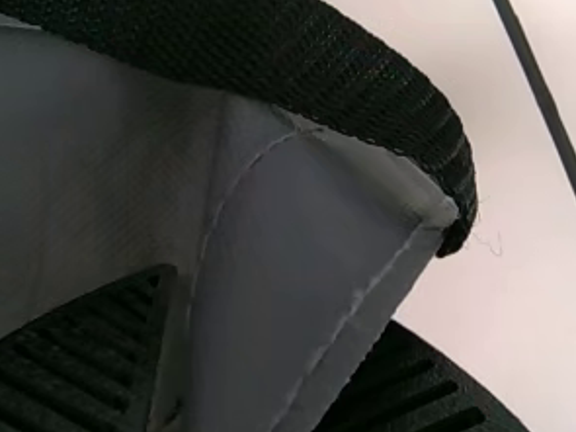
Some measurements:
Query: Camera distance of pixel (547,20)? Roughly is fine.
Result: ~59 centimeters.
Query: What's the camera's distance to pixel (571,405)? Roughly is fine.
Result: ~48 centimeters.
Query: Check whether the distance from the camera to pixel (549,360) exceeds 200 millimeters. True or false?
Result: True.
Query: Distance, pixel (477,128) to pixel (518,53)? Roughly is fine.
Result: ~9 centimeters.
